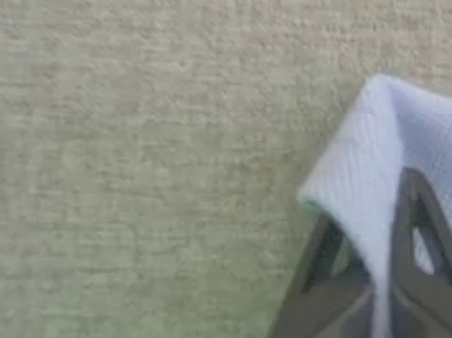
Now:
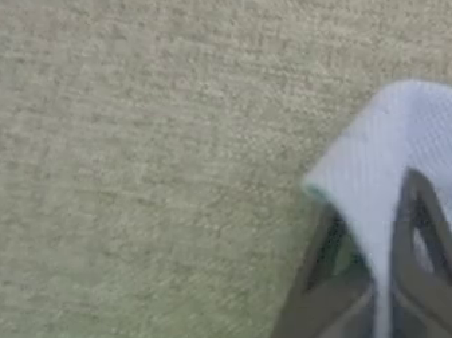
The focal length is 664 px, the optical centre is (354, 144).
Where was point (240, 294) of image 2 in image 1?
out of view
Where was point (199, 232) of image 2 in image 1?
out of view
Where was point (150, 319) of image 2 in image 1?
out of view
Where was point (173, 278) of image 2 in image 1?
out of view
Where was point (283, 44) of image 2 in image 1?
out of view
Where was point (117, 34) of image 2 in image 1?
out of view
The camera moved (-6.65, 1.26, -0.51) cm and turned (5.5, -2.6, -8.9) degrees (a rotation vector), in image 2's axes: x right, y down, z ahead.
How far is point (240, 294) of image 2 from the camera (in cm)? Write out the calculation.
Match in image 1: out of view, so can't triangulate
Depth ≈ 9.6 cm
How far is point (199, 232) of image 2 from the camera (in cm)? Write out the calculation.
Match in image 1: out of view, so can't triangulate
Depth ≈ 9.8 cm
